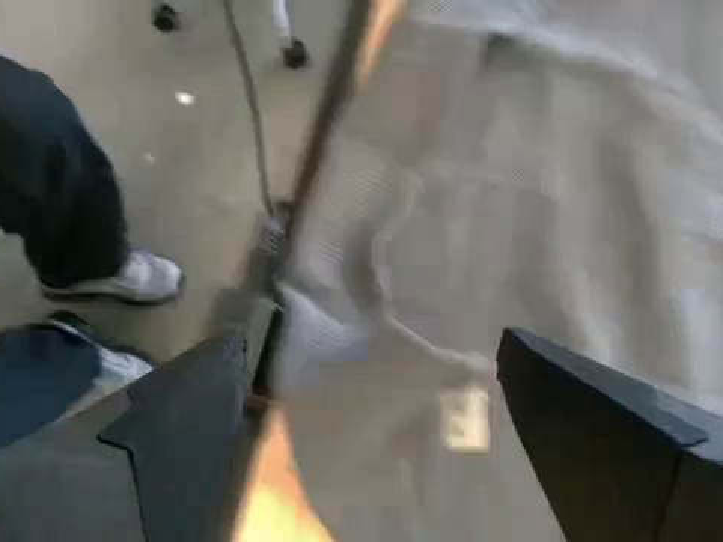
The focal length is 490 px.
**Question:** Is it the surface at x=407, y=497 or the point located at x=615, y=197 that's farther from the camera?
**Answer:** Looking at the surface at x=407, y=497 and the point located at x=615, y=197, the one further back is the point located at x=615, y=197.

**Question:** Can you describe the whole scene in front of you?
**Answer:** Your two dark gripper fingers reach in from the bottom corners over a surface covered in crumpled greyish fabric, with a small pale yellowish patch between them. To the left, past a dark edge with some bright wood-coloured areas, is a grey-brown floor where legs in dark trousers and light shoes can be seen. A dark cable and a pair of caster wheels are near the top, and the image is blurred.

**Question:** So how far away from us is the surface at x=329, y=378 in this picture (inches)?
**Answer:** Relative to the camera, the surface at x=329, y=378 sits at a depth of 9.5 inches.

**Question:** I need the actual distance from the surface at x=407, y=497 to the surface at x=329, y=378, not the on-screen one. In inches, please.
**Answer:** The real-world distance between the surface at x=407, y=497 and the surface at x=329, y=378 is approximately 2.6 inches.

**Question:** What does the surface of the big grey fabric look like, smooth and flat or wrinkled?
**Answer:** It looks wrinkled, with soft folds and patches of a fine mesh-like texture.

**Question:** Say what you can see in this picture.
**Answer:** A blurry view past two dark gripper fingers shows rumpled grey fabric over a table edge, with people's feet and a cable on the floor side.

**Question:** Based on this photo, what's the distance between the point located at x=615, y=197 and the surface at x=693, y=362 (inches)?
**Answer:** A string stretched from the point located at x=615, y=197 to the surface at x=693, y=362 would measure 3.5 inches.

